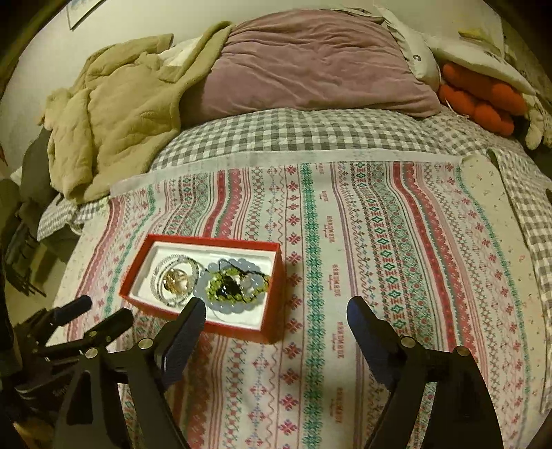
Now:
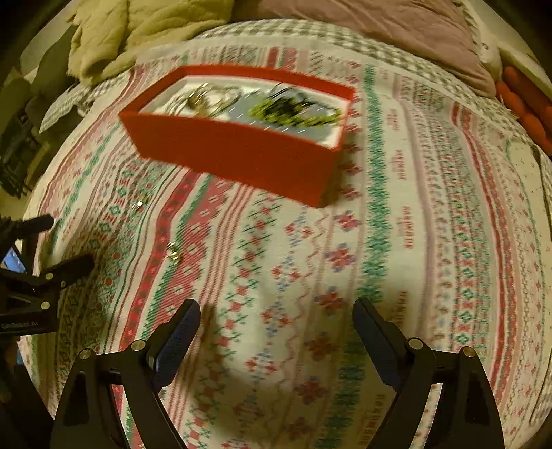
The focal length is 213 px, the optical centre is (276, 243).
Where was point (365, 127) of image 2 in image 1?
[304, 251]
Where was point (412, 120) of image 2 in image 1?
[348, 220]
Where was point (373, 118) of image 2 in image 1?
[311, 237]
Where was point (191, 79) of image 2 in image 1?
[160, 245]
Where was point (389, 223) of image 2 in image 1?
[323, 343]
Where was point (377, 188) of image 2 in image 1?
[315, 313]
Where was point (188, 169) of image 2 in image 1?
hidden
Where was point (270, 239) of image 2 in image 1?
[244, 372]
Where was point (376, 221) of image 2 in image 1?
[313, 345]
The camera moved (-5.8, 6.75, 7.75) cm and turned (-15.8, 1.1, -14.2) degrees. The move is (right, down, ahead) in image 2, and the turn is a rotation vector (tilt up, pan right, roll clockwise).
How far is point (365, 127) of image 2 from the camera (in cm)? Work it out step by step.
In image 1: (304, 251)
Lens distortion: too large to triangulate
Estimated depth ≈ 18.7 cm
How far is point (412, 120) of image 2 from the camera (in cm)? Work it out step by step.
In image 1: (348, 220)
Lens distortion: too large to triangulate
Estimated depth ≈ 18.8 cm
